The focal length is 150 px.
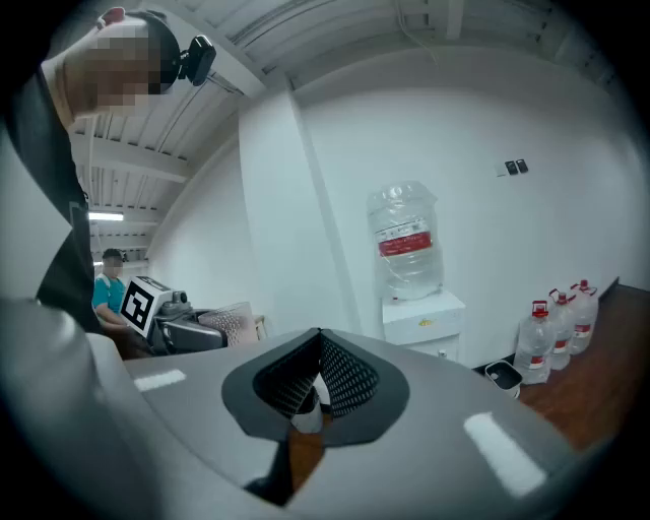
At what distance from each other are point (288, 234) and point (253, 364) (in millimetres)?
869

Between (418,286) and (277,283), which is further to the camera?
(277,283)

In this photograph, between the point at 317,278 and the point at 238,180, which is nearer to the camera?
the point at 317,278

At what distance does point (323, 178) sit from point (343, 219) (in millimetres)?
325

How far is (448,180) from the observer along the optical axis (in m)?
0.71

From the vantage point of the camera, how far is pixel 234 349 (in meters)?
0.07

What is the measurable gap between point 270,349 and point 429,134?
123.9 centimetres

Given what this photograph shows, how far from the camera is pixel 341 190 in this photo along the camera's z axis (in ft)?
3.08

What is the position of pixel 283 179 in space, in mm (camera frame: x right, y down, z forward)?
(-254, -477, 868)

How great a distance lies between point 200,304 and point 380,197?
2.32 meters

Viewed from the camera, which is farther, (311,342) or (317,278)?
(317,278)

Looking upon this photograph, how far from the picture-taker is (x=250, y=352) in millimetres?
70

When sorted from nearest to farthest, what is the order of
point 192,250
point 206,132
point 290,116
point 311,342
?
point 311,342 → point 290,116 → point 206,132 → point 192,250

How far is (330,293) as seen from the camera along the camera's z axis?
843 mm

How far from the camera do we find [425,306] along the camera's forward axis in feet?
1.69

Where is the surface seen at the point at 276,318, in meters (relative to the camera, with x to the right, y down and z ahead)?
(-0.335, 0.426, 0.993)

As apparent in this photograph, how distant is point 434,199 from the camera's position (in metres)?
0.53

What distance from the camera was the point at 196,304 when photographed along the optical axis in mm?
1697

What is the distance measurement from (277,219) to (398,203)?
0.68 metres

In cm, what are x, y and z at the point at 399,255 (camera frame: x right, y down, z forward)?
(28.1, -0.5, 54.6)

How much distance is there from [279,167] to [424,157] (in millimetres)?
896

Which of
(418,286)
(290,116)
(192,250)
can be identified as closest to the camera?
(418,286)

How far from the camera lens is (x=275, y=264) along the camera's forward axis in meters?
0.94
